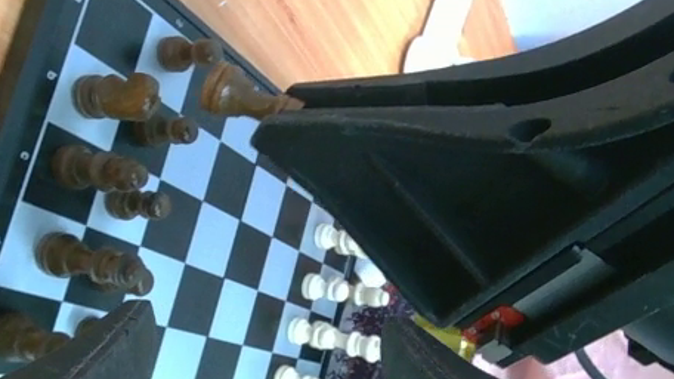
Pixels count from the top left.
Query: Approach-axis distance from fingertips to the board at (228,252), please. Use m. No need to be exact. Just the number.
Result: 0.13
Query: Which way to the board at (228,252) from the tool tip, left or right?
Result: left
